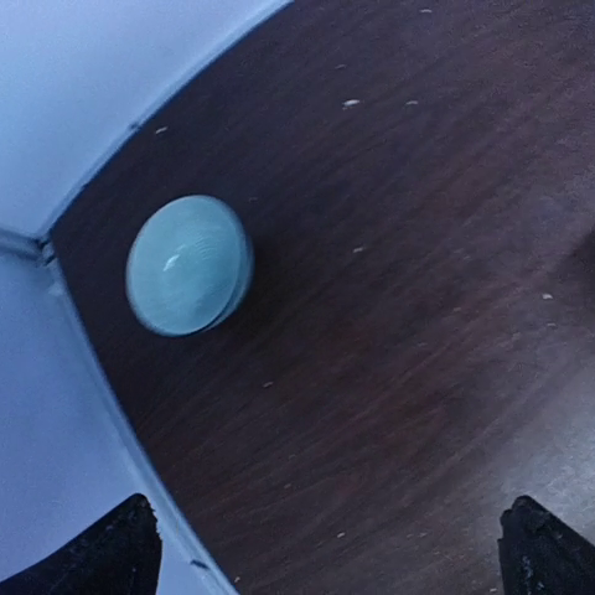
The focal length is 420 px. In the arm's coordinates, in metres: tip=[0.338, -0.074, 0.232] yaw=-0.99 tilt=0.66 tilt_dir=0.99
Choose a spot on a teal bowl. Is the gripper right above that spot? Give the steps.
Teal bowl: pixel (187, 264)
Going straight down, the gripper lands at: (416, 430)
Error right in the image ≈ -0.185 m
Error up in the image ≈ 0.133 m
Image right, in the arm's axes = (cos(yaw), sin(yaw)) = (cos(-0.99), sin(-0.99)) = (0.549, -0.836)
Image up, in the arm's axes = (-sin(yaw), cos(yaw)) = (0.836, 0.549)
Move = error right × image right + error up × image up = -0.185 × (0.549, -0.836) + 0.133 × (0.836, 0.549) = (0.010, 0.228) m
Goal = tip + move = (0.338, -0.074) + (0.010, 0.228) = (0.348, 0.154) m
Length of the move = √(0.010² + 0.228²) = 0.228 m
Lined up (within 0.02 m)? 0.228 ≥ 0.02, so no
